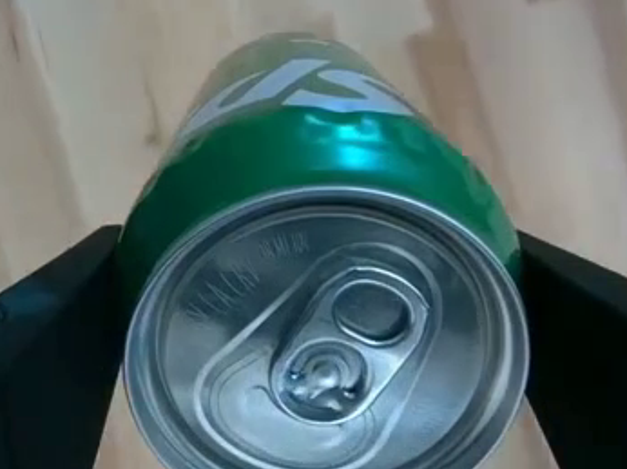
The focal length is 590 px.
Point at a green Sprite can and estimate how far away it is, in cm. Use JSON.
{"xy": [327, 201], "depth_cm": 7.9}
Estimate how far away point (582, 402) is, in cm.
8.0
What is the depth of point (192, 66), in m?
0.27
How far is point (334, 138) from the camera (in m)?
0.08
